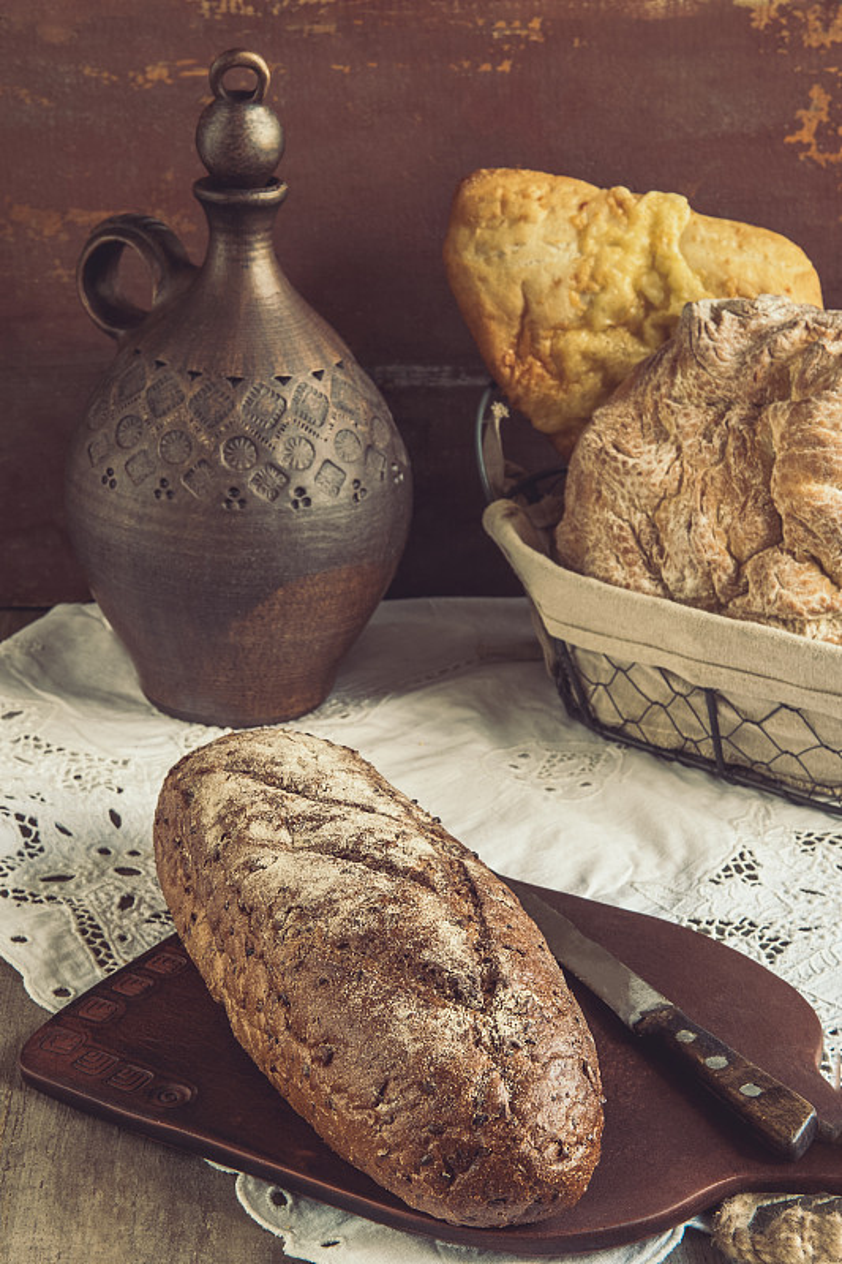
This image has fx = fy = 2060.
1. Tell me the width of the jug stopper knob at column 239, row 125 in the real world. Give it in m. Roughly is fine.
About 0.04 m.
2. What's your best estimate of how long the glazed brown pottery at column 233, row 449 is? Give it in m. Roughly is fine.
About 0.30 m.
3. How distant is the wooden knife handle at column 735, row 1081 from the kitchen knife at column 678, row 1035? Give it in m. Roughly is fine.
About 0.03 m.
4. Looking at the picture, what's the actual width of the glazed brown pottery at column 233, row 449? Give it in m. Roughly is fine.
About 0.15 m.
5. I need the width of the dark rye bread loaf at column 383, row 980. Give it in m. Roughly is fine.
About 0.10 m.
